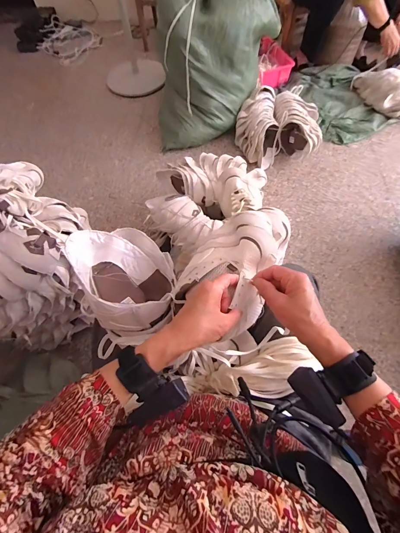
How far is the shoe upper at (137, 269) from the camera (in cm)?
46.8
